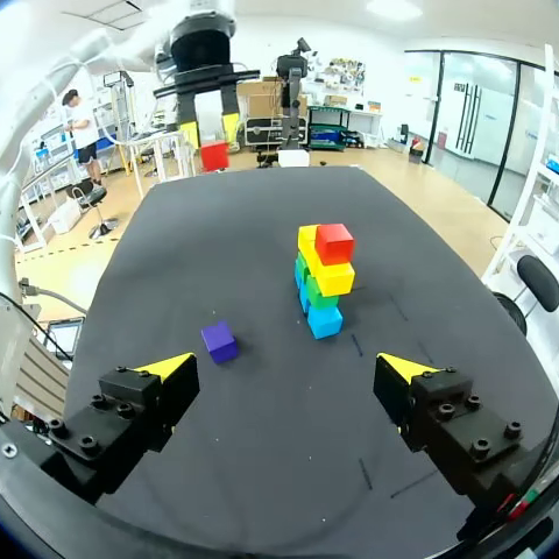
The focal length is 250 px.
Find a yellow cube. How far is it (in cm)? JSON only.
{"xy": [335, 278], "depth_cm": 23.9}
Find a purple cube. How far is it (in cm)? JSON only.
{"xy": [221, 344], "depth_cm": 23.8}
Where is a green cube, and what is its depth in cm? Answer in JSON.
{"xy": [319, 302], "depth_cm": 26.8}
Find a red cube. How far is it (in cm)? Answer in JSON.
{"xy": [335, 243], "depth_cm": 22.8}
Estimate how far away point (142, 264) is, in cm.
36.8
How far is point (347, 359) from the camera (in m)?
0.262
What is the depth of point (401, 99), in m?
3.710
